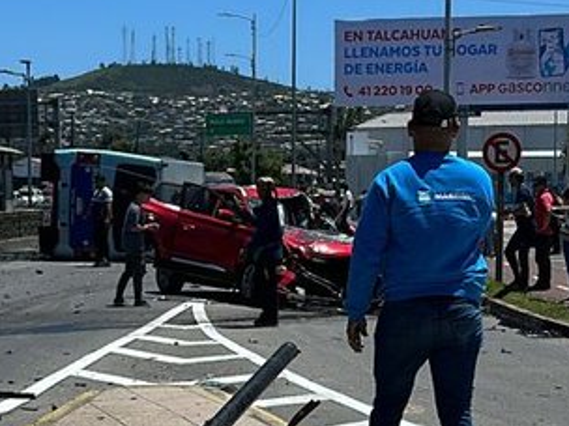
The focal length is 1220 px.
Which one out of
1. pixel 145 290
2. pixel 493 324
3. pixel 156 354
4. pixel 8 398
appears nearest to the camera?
pixel 8 398

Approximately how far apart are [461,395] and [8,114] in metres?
70.5

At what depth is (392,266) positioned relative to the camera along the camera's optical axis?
5560mm

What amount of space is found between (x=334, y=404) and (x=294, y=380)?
4.90 feet

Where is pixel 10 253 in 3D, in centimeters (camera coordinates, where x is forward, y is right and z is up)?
(3711, -843, -124)

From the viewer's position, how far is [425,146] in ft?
18.6

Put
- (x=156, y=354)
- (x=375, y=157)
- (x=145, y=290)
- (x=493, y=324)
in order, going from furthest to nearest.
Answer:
1. (x=375, y=157)
2. (x=145, y=290)
3. (x=493, y=324)
4. (x=156, y=354)

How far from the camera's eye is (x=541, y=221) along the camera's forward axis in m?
20.8

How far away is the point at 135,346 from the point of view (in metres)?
14.1

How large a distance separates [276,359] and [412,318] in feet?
4.01

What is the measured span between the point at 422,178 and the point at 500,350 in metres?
9.43

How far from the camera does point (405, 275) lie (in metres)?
5.51

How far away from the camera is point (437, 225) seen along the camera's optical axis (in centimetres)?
550

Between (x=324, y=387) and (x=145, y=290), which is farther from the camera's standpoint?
(x=145, y=290)

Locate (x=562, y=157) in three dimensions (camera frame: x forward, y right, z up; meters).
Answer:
(77.64, 17.39, 3.47)

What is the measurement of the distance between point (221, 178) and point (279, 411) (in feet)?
133

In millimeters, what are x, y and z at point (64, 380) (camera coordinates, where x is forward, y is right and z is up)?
(11457, -2080, -1586)

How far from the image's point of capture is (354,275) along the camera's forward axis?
18.4 feet

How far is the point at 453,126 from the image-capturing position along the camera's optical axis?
573 centimetres

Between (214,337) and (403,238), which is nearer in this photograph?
(403,238)

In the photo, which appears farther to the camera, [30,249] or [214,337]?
[30,249]

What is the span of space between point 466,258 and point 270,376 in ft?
4.46

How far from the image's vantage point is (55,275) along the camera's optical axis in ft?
86.1
